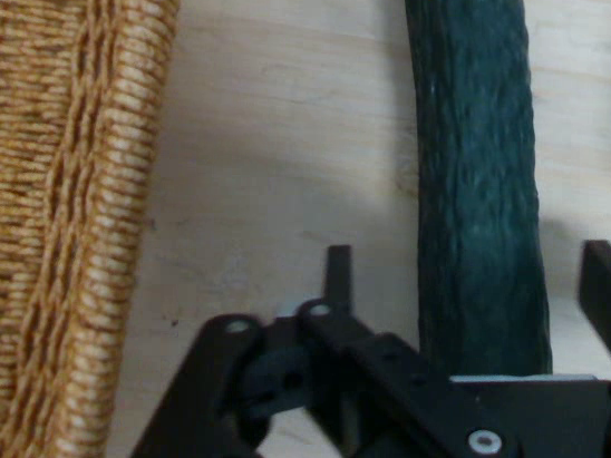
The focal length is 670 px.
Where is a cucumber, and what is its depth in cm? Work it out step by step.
Pixel: (468, 95)
Edge pixels: (419, 155), (533, 146)
Size in pixels = √((533 - 419)² + (155 - 146)²) = 114 px
True size ≈ 3.3 cm
Distance = focal length × true size / size in pixels = 670 × 3.3 / 114 = 19.4 cm
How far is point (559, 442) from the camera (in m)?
0.102
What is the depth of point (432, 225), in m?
0.193
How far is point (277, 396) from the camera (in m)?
0.137
